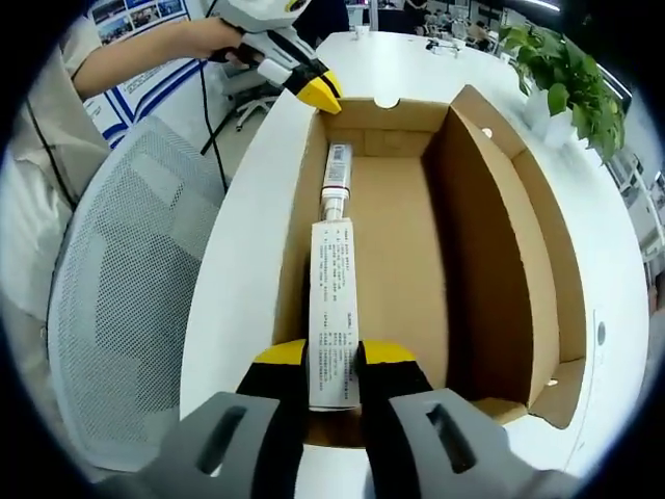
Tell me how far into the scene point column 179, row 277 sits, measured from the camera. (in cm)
approx. 22.6 cm
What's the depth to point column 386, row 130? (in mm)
approx. 229 mm
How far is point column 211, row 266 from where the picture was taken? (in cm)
approx. 22.4 cm
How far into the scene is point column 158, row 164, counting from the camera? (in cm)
approx. 19.3 cm
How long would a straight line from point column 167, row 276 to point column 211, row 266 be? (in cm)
approx. 6.7 cm
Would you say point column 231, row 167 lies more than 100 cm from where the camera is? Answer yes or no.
yes
